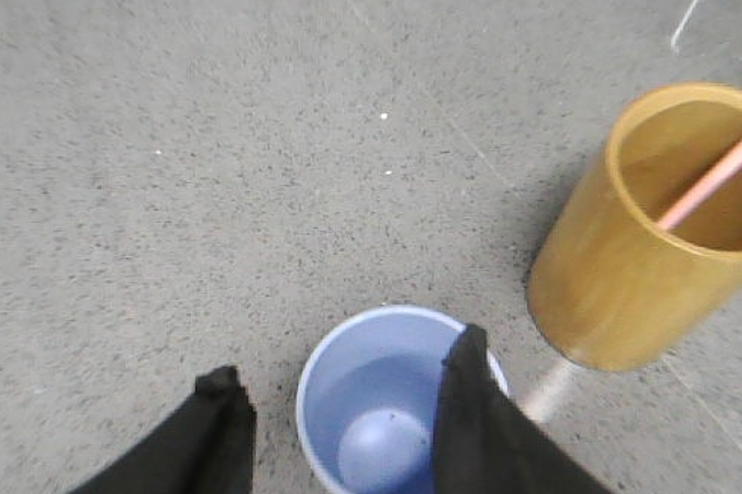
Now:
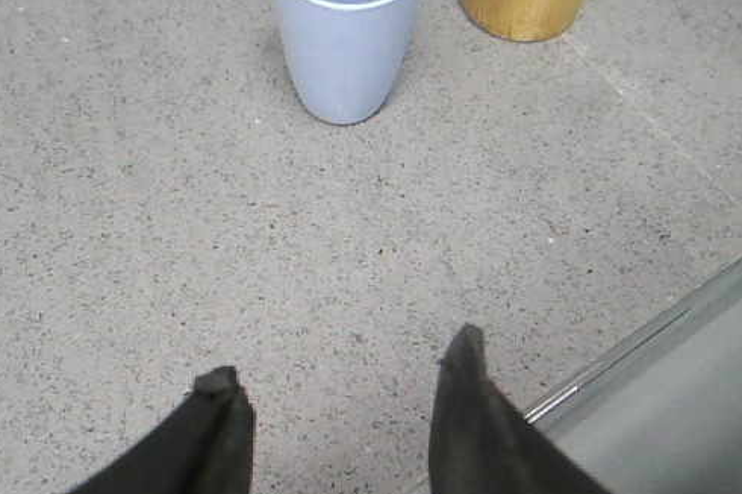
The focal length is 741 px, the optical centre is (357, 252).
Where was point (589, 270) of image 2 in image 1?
out of view
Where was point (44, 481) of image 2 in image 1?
out of view
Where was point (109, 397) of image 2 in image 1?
out of view
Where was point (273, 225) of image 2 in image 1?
out of view
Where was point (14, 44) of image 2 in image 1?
out of view
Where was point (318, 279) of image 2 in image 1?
out of view
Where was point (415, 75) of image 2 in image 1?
hidden
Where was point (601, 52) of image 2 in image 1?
[713, 383]
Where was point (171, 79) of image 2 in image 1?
hidden
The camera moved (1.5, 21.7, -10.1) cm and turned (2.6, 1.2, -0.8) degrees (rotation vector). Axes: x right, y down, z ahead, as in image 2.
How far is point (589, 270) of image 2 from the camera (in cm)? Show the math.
Same point in image 1: out of view, so can't triangulate
Estimated depth: about 40.9 cm
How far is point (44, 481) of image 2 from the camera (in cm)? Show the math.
Same point in image 1: out of view, so can't triangulate
Estimated depth: about 34.4 cm
